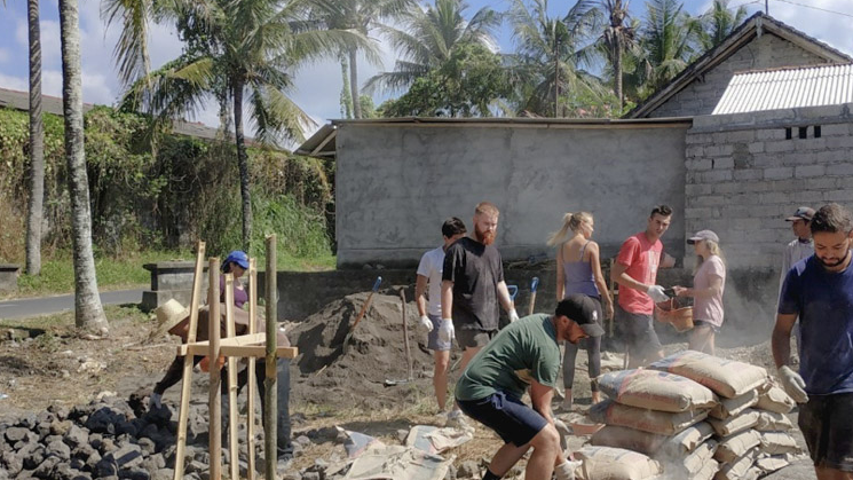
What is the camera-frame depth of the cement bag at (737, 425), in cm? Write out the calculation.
Edges: (714, 429), (759, 416)
Actual span across the line of sight ≈ 29.8 cm
Span in the image = √((759 − 714)² + (429 − 416)²) = 47 px
Focal length ≈ 880 px
Depth = focal length × actual span / span in the image = 880 × 29.8 / 47 = 558.0 cm
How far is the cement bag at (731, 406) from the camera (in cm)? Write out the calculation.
Edges: (708, 414), (759, 394)
Actual span across the line of sight ≈ 33.5 cm
Span in the image = √((759 − 708)² + (414 − 394)²) = 55 px
Depth = focal length × actual span / span in the image = 880 × 33.5 / 55 = 536.0 cm
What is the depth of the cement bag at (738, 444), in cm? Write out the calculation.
Edges: (715, 457), (760, 435)
Actual span across the line of sight ≈ 31.6 cm
Span in the image = √((760 − 715)² + (457 − 435)²) = 50 px
Depth = focal length × actual span / span in the image = 880 × 31.6 / 50 = 556.2 cm
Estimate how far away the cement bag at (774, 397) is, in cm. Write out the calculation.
Edges: (759, 394), (796, 405)
Actual span across the line of sight ≈ 25.6 cm
Span in the image = √((796 − 759)² + (405 − 394)²) = 39 px
Depth = focal length × actual span / span in the image = 880 × 25.6 / 39 = 577.6 cm
